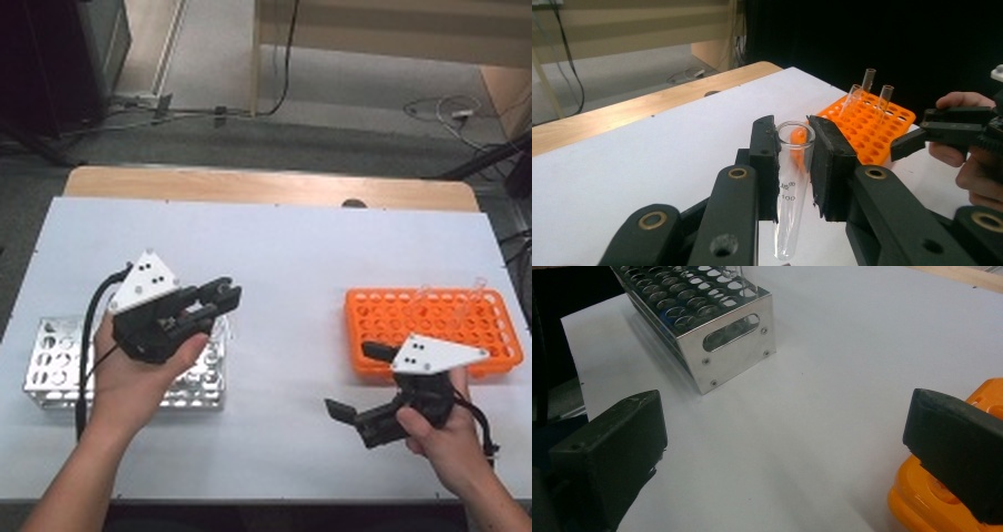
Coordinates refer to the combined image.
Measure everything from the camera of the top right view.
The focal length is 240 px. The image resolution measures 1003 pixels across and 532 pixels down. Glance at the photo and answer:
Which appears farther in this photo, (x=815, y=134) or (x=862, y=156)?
(x=862, y=156)

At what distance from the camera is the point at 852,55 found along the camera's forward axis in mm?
1135

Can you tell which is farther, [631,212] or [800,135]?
[631,212]

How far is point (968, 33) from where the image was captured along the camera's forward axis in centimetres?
79.3

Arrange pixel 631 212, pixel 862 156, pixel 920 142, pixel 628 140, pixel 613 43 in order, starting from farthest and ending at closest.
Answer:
pixel 613 43 > pixel 628 140 > pixel 862 156 > pixel 631 212 > pixel 920 142

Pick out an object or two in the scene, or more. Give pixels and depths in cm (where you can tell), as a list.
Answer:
- clear glass test tube (790, 194)
- orange rack (887, 129): 38.8 cm

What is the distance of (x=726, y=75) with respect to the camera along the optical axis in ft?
2.012

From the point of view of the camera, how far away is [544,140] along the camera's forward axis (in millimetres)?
365

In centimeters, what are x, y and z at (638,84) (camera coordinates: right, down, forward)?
(-91.7, -34.6, 171.7)

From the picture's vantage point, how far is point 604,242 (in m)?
0.243

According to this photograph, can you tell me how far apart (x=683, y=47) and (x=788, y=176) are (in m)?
2.531

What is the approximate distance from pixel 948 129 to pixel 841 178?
0.212 meters

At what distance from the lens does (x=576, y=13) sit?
116.9 centimetres

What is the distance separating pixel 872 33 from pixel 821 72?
0.335 metres

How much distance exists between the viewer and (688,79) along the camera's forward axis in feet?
6.088

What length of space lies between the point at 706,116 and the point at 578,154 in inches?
7.62

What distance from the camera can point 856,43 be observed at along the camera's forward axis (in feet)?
3.609

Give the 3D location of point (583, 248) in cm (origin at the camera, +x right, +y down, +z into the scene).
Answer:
(-18.1, 11.5, 23.6)
